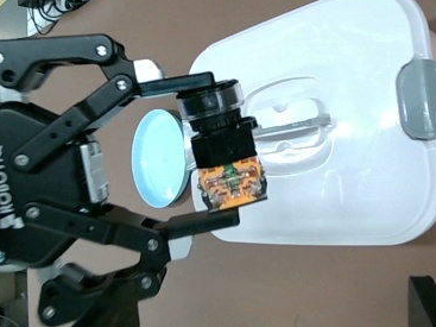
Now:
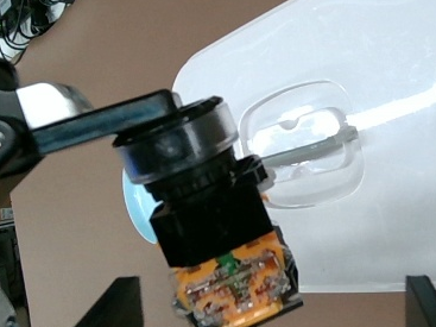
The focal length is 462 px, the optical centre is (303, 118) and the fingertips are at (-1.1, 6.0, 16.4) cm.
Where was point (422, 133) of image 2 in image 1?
[376, 124]
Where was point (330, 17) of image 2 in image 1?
[322, 28]
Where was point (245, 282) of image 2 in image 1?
[238, 181]
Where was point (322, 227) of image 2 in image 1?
[294, 191]
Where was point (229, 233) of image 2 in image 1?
[233, 153]
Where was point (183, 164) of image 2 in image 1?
[212, 112]
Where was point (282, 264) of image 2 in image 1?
[258, 175]
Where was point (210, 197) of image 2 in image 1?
[226, 132]
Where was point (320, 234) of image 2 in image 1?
[292, 196]
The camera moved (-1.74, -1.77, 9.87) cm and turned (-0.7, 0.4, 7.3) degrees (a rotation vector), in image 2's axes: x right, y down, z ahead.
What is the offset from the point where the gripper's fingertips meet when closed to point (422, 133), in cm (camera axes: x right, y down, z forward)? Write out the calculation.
Match in image 1: (376, 124)
Lens distortion: small
Without the rotation = (376, 124) rotated by (0.7, -0.4, -7.3) degrees = (373, 109)
Disparity in x = 373 - 422 = -49 px
Pixels from centre = 373 - 303 = 70 px
Depth = (focal length × move right - pixels from centre × move ahead) / disparity = (462 × (-1.74) - 70 × 9.87) / (-49) = (-803.88 - 690.9) / (-49) = -1494.78 / (-49) = 30.5 cm
Right of the camera = (x - centre x) × depth / focal length = (422 - 303) × 30.5 / 462 = 7.9 cm
Down from the camera = (y - centre y) × depth / focal length = (133 - 118) × 30.5 / 462 = 1.0 cm
Offset = (right, down, depth) - fingertips = (7.9, 1.0, 30.5) - (-1.1, 6.0, 16.4) = (9.0, -5.0, 14.1) cm
Would closing now pinch that exact spot? no
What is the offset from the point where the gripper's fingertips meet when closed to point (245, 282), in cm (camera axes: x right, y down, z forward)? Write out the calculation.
Match in image 1: (238, 181)
Lens distortion: small
Without the rotation = (238, 181) rotated by (0.7, -0.4, -7.3) degrees = (243, 183)
Disparity in y = 183 - 282 = -99 px
Pixels from centre = 183 - 118 = 65 px
Depth = (focal length × move down - pixels from centre × move ahead) / disparity = (462 × (-1.77) - 65 × 9.87) / (-99) = (-817.74 - 641.55) / (-99) = -1459.29 / (-99) = 14.7 cm
Right of the camera = (x - centre x) × depth / focal length = (245 - 303) × 14.7 / 462 = -1.8 cm
Down from the camera = (y - centre y) × depth / focal length = (282 - 118) × 14.7 / 462 = 5.2 cm
Offset = (right, down, depth) - fingertips = (-1.8, 5.2, 14.7) - (-1.1, 6.0, 16.4) = (-0.7, -0.8, -1.7) cm
Would closing now pinch that exact spot? yes
